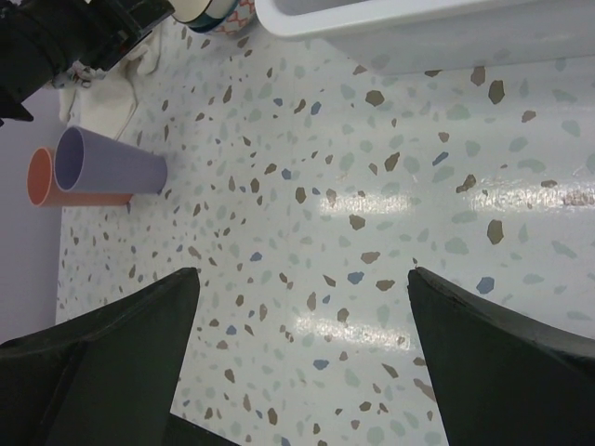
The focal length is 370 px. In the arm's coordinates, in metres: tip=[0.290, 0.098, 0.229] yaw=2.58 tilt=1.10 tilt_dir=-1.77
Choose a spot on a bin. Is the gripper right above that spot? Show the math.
Bin: at (418, 32)
Spot straight below the gripper: (441, 270)
Error right in the image ≈ 0.020 m (measured parallel to the ground, though from here the point appears left of the landing spot)
Error up in the image ≈ 0.160 m
Image right, in the arm's axes = (cos(yaw), sin(yaw)) = (cos(2.58), sin(2.58)) = (-0.846, 0.533)
Image up, in the arm's axes = (-sin(yaw), cos(yaw)) = (-0.533, -0.846)
Move = error right × image right + error up × image up = 0.020 × (-0.846, 0.533) + 0.160 × (-0.533, -0.846) = (-0.102, -0.125) m
Target = tip + move = (0.290, 0.098) + (-0.102, -0.125) = (0.188, -0.027) m
Length of the move = √((-0.102)² + (-0.125)²) = 0.161 m
Lined up (within 0.02 m)? 0.161 ≥ 0.02, so no
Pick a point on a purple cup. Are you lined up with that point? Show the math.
Purple cup: at (107, 163)
Spot straight below the gripper: (441, 270)
Error right in the image ≈ -0.384 m
Error up in the image ≈ 0.139 m
Image right, in the arm's axes = (cos(yaw), sin(yaw)) = (cos(2.58), sin(2.58)) = (-0.846, 0.533)
Image up, in the arm's axes = (-sin(yaw), cos(yaw)) = (-0.533, -0.846)
Move = error right × image right + error up × image up = -0.384 × (-0.846, 0.533) + 0.139 × (-0.533, -0.846) = (0.251, -0.322) m
Target = tip + move = (0.290, 0.098) + (0.251, -0.322) = (0.541, -0.224) m
Length of the move = √(0.251² + (-0.322)²) = 0.408 m
Lined up (within 0.02 m)? 0.408 ≥ 0.02, so no
